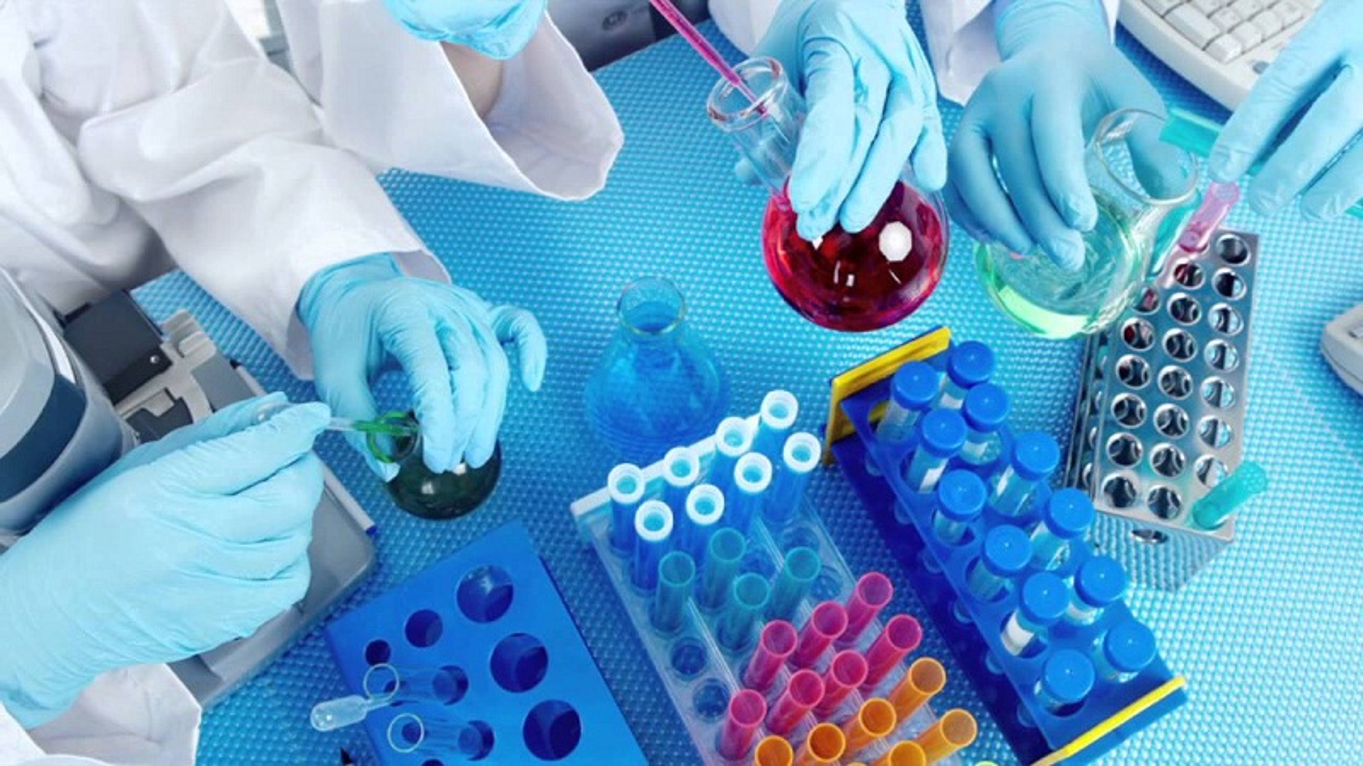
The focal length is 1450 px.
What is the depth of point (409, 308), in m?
0.807
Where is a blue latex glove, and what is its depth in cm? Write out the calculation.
Pixel: (423, 351)
Edge pixels: (300, 297), (537, 390)
Span in the image = sqrt((537 - 300)**2 + (390 - 297)**2) = 255 px
Real span ~ 14.3 cm
Distance from the camera = focal length * real span / span in the image = 1450 * 14.3 / 255 = 81.3 cm
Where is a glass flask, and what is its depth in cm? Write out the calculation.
Pixel: (839, 256)
Edge pixels: (723, 82), (903, 317)
Span in the image = sqrt((903 - 723)**2 + (317 - 82)**2) = 296 px
Real span ~ 16.8 cm
Distance from the camera = focal length * real span / span in the image = 1450 * 16.8 / 296 = 82.3 cm
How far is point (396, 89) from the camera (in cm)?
85.5
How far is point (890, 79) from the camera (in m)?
0.832
